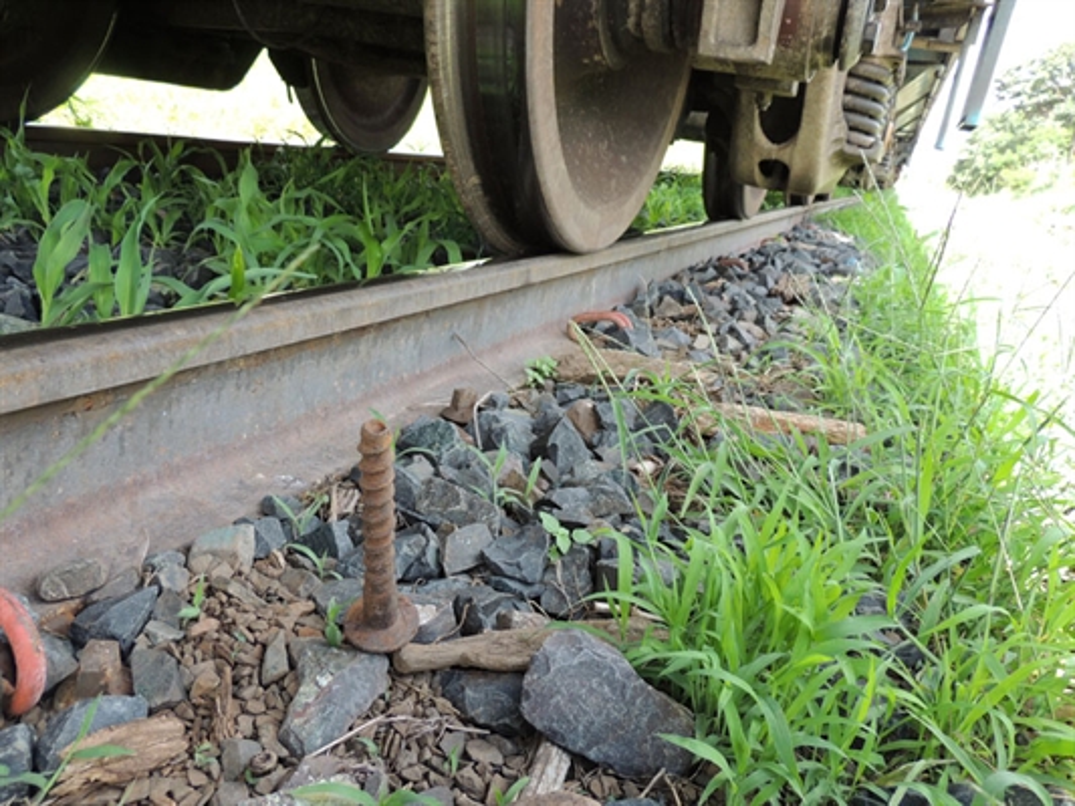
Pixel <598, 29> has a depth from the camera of 273 centimetres.
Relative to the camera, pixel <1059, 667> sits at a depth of 163 centimetres.
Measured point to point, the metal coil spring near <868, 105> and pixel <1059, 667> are 187 centimetres apart.
